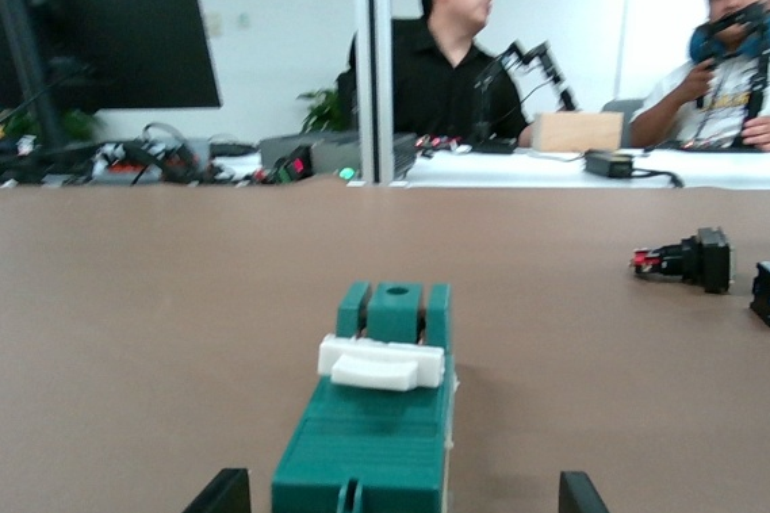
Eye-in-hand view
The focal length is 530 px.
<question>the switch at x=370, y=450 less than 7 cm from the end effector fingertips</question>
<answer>yes</answer>
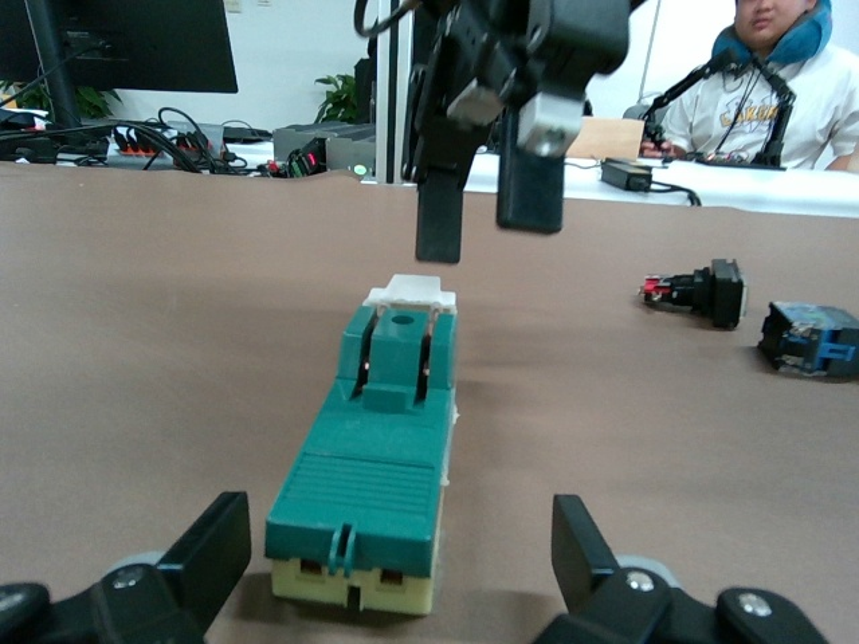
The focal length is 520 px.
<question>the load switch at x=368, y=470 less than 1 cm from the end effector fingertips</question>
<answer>no</answer>
